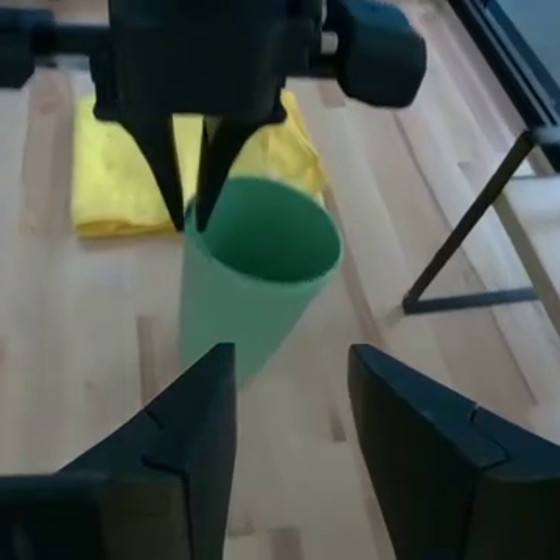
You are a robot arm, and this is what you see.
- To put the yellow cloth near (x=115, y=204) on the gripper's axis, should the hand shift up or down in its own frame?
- Down.
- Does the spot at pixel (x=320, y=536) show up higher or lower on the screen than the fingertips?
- Lower.
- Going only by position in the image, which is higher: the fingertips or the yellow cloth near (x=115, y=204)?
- The yellow cloth near (x=115, y=204).
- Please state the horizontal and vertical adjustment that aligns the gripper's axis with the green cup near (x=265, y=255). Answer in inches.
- 0.3in left; 1.7in down.
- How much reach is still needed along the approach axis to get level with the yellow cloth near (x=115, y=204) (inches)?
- ~12.1in.
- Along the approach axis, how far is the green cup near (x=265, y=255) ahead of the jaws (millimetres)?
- ~205mm.
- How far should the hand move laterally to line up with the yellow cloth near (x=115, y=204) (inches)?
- 5.0in left.
